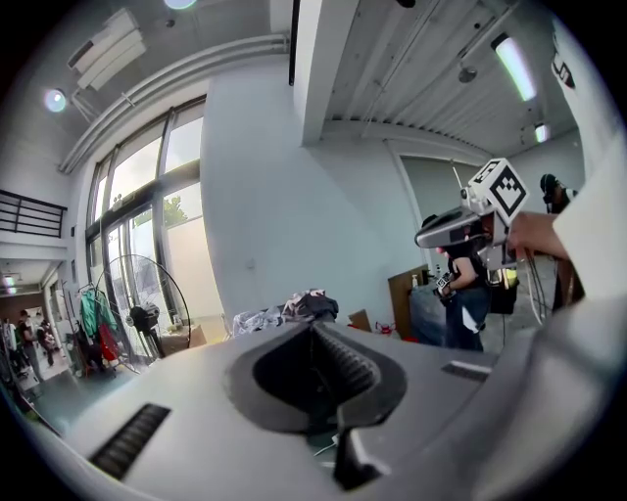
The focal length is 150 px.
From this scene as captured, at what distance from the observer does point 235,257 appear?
130.4 centimetres

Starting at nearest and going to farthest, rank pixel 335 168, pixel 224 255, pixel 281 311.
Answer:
pixel 281 311 → pixel 224 255 → pixel 335 168

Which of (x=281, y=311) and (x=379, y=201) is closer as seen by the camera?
(x=281, y=311)

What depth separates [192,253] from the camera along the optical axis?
1.55 metres

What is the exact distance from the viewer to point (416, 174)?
1.71m

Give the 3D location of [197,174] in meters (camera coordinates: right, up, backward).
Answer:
(-1.539, 1.013, -1.570)

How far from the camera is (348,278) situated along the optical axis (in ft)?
4.61

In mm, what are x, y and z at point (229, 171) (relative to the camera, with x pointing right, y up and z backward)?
(-853, 813, -1319)

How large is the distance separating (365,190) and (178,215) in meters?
2.38

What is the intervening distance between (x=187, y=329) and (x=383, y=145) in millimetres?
3241

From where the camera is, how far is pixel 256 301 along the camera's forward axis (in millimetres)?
1308

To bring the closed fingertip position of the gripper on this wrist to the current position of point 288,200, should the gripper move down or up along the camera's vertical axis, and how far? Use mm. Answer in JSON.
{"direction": "up", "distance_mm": 533}

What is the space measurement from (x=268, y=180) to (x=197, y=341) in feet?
6.07

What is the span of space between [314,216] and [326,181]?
40.7cm

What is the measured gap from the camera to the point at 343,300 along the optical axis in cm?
138.9

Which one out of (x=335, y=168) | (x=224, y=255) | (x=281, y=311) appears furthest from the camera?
(x=335, y=168)

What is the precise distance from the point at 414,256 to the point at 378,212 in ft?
2.23

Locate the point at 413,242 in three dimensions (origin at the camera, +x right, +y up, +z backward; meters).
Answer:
(1.199, 0.087, -1.535)

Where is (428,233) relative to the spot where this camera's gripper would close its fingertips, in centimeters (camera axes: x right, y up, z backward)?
(17.5, 7.9, -8.6)

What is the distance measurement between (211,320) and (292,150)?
7.299 ft

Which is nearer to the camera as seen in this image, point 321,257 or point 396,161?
point 321,257

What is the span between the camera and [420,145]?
171.3 centimetres

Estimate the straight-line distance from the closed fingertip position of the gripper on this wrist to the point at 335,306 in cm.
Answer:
80.8

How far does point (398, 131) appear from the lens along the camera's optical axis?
1542mm

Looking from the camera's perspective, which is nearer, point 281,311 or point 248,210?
point 281,311

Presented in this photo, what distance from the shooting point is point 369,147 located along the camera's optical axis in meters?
1.57

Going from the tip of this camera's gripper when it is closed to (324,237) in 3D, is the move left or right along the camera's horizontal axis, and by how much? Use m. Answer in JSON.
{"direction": "right", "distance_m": 0.116}
